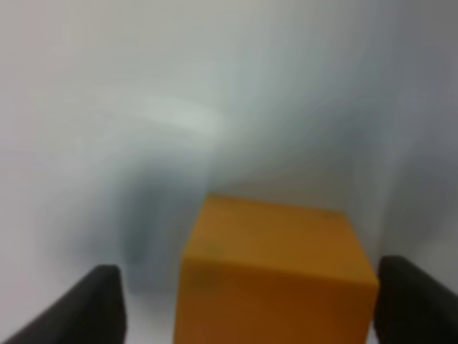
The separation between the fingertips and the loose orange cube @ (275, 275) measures 0.03 metres.
